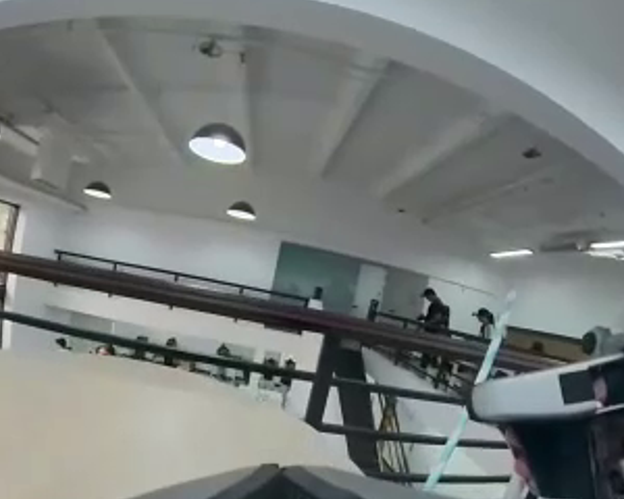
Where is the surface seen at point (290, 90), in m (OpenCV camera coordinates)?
(-0.240, -1.961, 3.785)

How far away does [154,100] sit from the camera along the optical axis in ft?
12.305

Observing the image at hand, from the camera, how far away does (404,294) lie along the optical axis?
677.9 centimetres

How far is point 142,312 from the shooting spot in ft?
17.729

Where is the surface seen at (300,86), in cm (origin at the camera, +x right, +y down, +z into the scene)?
(-11.1, -196.3, 369.2)

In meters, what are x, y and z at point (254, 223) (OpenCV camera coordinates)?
(-1.083, -0.514, 6.000)

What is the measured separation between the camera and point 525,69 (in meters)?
1.215

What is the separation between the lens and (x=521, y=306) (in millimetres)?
6900

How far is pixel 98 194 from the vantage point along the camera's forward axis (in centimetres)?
435.6

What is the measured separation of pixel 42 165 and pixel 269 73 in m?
2.779

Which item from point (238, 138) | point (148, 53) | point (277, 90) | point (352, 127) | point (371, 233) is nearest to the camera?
point (238, 138)

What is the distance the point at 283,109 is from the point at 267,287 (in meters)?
3.244

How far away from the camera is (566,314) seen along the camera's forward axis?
231.77 inches

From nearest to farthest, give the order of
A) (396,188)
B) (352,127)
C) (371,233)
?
(352,127) → (396,188) → (371,233)

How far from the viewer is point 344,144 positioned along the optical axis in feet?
16.165

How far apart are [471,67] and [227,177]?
522.4cm

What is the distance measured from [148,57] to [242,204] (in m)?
2.541

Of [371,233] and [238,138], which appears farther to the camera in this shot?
[371,233]

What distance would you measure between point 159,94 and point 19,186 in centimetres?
235.4

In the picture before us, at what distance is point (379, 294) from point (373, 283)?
26.9 centimetres

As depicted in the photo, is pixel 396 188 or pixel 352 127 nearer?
pixel 352 127

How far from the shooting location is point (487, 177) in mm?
4601

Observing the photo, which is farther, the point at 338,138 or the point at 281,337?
the point at 281,337
